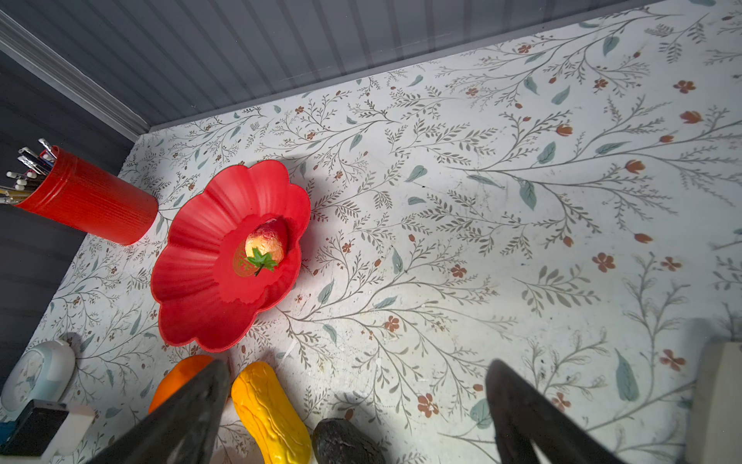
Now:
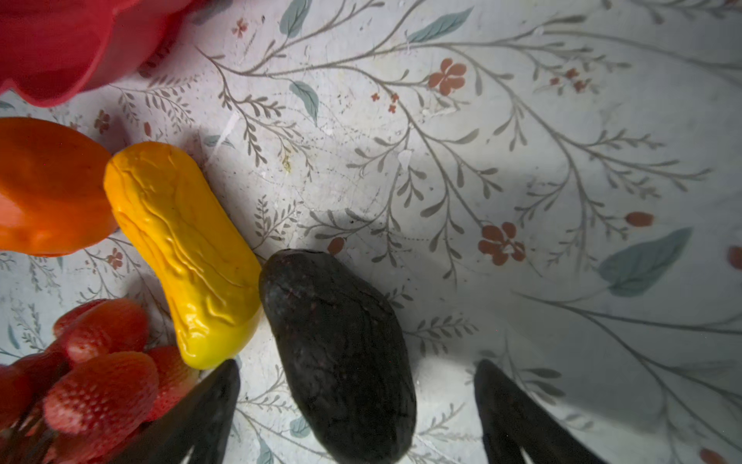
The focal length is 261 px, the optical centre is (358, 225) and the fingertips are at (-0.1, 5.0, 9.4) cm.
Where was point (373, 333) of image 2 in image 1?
[369, 460]
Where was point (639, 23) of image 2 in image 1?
[456, 304]
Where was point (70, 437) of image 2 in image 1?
out of view
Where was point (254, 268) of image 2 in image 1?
[305, 433]
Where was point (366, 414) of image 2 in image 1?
out of view
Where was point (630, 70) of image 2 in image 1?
[457, 322]
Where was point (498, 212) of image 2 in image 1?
[423, 388]
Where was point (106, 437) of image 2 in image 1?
out of view
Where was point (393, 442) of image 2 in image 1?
out of view
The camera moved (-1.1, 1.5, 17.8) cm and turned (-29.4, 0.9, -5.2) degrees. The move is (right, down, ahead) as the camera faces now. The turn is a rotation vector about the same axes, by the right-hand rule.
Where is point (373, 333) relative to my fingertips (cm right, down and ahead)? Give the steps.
Same point in image 1: (369, 460)
Lens distortion: small, but non-square pixels can throw off triangulation
Depth ≈ 9.9 cm
Right of the camera ≈ 0.6 cm
Down from the camera ≈ 3.9 cm
From the fingertips = (right, down, depth) − fingertips = (0.6, 3.9, 9.9) − (-0.1, 5.0, 9.4) = (0.7, -1.1, 0.5) cm
Between the fingers? maybe
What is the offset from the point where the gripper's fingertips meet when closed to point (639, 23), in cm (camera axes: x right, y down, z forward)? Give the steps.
Same point in image 1: (456, 304)
Lens distortion: small
With the camera's turn undone = (456, 304) rotated by (29.4, -0.9, 5.2) degrees = (447, 175)
Shift in x = 447 − 639 = -192 px
Pixels from centre = 447 − 358 = 89 px
Depth = (focal length × move right − pixels from centre × move ahead) / shift = (261 × (-1.1) − 89 × 17.8) / (-192) = (-287.1 − 1584.2) / (-192) = -1871.3 / (-192) = 9.7 cm
Right of the camera ≈ 10.6 cm
Down from the camera ≈ -7.1 cm
From the fingertips = (right, down, depth) − fingertips = (10.6, -7.1, 9.7) − (-0.1, 5.0, 9.4) = (10.7, -12.1, 0.3) cm
Between the fingers? no
